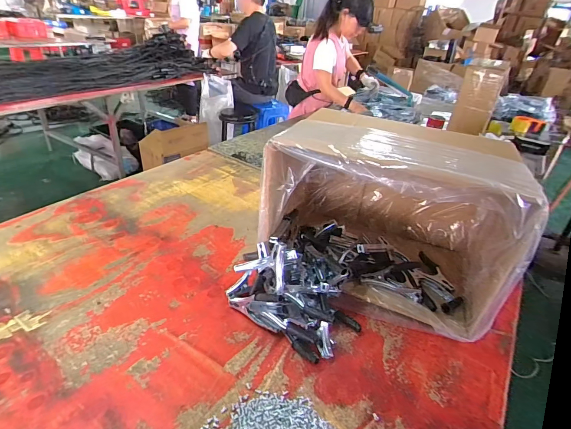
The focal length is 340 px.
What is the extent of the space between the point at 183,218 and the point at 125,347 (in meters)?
0.456

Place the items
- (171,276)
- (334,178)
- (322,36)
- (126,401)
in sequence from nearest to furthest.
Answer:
(126,401) → (171,276) → (334,178) → (322,36)

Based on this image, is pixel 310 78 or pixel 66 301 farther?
pixel 310 78

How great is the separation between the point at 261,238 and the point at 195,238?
26.5 centimetres

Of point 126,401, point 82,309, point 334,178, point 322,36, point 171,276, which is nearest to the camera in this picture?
point 126,401

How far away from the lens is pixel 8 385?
0.580m

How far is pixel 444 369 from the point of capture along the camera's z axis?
64.3 centimetres

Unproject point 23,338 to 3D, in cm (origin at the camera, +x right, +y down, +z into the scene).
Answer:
(-50.4, 23.9, 65.5)

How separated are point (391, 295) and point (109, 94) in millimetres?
2353

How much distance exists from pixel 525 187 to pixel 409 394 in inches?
15.50

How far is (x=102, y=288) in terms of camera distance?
2.530 ft

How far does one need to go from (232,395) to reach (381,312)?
1.170ft

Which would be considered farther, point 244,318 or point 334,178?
point 334,178

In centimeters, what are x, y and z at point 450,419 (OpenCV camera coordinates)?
(27.3, 33.8, 56.4)

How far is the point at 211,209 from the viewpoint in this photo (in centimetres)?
110.2

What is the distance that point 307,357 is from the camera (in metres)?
0.653

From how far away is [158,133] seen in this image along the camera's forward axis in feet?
8.339

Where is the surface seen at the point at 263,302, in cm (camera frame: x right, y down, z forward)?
(-4.3, 17.1, 66.2)

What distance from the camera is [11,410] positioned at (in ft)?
1.790

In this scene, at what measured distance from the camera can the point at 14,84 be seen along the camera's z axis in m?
2.177

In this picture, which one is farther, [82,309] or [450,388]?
[82,309]

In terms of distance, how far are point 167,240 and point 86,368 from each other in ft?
1.278

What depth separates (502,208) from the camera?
0.570 metres
